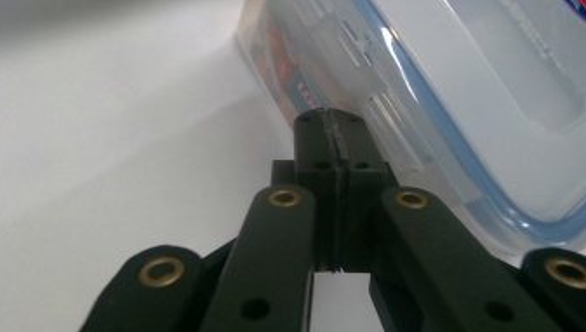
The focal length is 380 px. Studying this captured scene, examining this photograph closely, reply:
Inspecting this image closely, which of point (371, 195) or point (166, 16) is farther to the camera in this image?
point (166, 16)

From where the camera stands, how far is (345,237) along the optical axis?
8.7cm

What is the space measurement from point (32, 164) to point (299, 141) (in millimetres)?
78

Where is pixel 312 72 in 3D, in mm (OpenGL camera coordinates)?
(6, 30, -120)

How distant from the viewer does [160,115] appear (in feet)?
0.42

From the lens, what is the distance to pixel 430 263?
0.199 feet

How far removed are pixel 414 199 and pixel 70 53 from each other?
0.394ft

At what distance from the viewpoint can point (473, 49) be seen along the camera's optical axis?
204 mm

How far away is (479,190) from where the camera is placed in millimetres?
89

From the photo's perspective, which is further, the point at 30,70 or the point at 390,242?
the point at 30,70

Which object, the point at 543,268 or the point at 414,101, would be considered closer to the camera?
the point at 543,268

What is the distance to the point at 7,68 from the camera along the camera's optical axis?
11.7 centimetres

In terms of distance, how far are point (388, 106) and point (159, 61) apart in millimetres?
87

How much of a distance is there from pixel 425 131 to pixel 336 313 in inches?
2.65

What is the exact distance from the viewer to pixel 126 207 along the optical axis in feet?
0.38

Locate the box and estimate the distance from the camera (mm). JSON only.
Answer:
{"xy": [470, 73], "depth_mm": 194}

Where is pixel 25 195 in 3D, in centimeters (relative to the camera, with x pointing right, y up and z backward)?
(-7.5, -0.8, -10.6)

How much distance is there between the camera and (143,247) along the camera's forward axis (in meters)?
0.11
